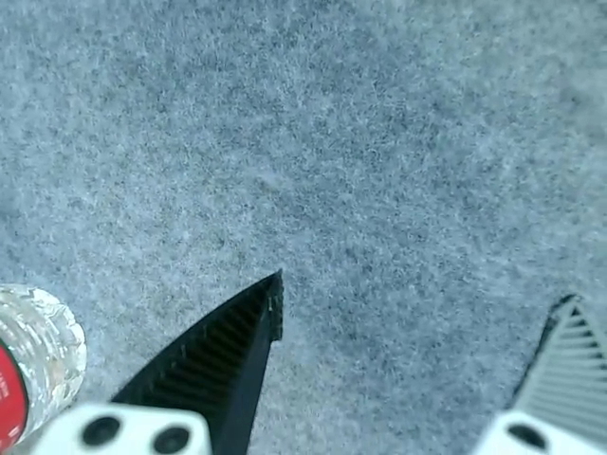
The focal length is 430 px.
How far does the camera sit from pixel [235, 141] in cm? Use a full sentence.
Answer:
Relative to the camera, pixel [235, 141] sits at a depth of 17.0 centimeters.
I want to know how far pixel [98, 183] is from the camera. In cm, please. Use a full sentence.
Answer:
The camera sees pixel [98, 183] at a depth of 18.3 centimeters.
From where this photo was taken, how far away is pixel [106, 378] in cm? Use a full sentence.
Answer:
Pixel [106, 378] appears at a camera distance of 19.3 centimeters.
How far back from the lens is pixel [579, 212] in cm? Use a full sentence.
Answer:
Pixel [579, 212] lies at roughly 14.7 centimeters from the camera.
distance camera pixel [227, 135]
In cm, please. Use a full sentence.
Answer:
In camera coordinates, pixel [227, 135] has a depth of 17.0 centimeters.
